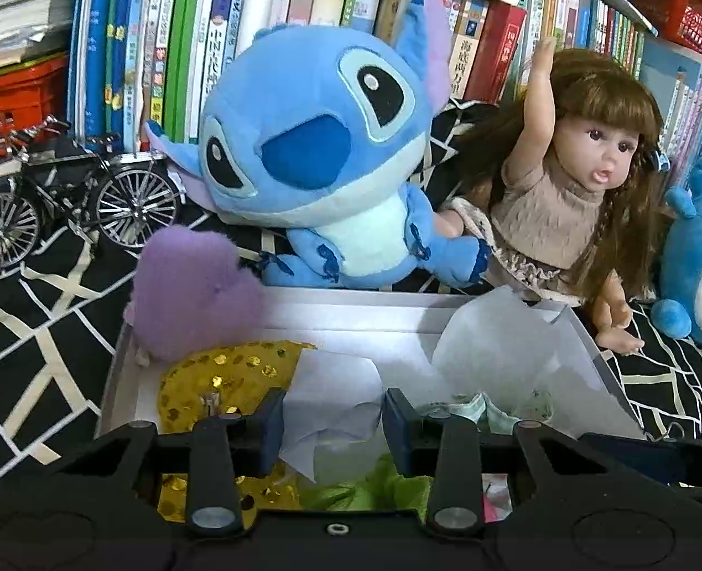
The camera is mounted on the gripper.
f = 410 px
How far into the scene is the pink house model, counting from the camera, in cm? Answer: No pink house model in view
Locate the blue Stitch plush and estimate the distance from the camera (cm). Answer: [323, 160], 20.6 centimetres
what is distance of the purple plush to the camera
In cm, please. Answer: 19.0
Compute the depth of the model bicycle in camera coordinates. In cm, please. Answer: 24.9
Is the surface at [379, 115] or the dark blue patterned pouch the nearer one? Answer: Not in the image
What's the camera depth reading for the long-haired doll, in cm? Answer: 28.0
